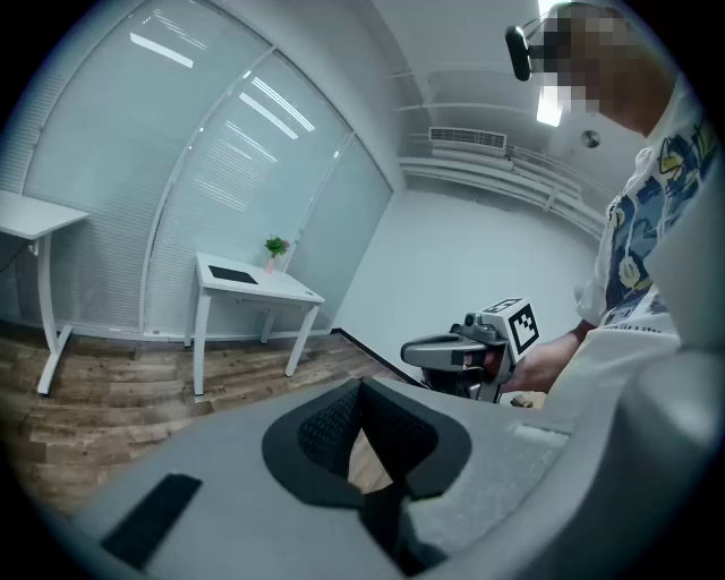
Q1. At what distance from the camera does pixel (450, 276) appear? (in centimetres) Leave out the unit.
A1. 206.6

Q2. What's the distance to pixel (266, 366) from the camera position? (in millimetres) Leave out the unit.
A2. 1332

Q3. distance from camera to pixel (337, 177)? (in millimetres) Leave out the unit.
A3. 1599

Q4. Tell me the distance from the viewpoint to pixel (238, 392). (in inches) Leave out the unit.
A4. 36.9

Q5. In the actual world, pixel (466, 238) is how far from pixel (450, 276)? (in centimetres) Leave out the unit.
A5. 57.8

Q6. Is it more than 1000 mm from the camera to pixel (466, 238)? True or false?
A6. True.

